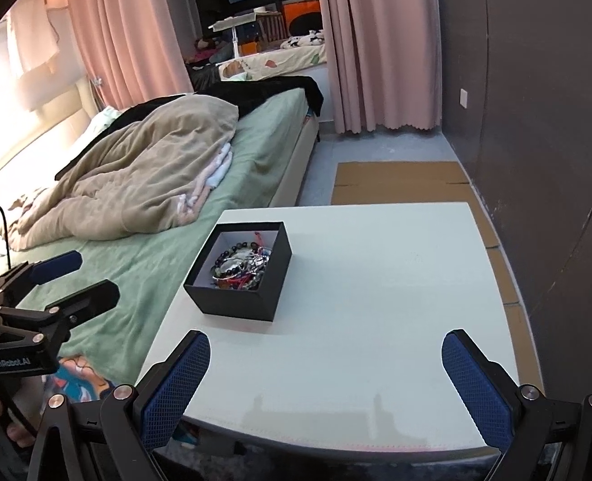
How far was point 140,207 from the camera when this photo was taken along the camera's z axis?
0.510m

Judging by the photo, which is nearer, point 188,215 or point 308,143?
point 188,215

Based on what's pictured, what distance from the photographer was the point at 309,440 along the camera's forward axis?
0.208 m

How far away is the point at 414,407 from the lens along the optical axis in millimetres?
208

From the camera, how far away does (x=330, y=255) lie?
385 mm

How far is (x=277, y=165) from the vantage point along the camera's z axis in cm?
90.7

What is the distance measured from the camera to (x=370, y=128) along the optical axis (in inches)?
64.17

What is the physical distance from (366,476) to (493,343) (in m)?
0.482

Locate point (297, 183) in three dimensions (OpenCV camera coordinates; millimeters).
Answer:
(5, -237, 1153)

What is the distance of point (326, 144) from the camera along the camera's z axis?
1.729m

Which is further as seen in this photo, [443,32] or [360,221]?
[443,32]

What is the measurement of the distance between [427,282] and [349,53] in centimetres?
152.4

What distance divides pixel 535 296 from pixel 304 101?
1.301 meters

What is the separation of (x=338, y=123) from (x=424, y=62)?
2.228ft

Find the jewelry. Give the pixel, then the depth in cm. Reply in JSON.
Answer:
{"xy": [241, 265], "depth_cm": 36.1}

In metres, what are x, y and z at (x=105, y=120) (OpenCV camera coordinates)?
(-0.932, -0.581, 1.021)

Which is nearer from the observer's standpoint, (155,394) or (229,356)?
(155,394)

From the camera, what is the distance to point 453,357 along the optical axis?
0.085 metres
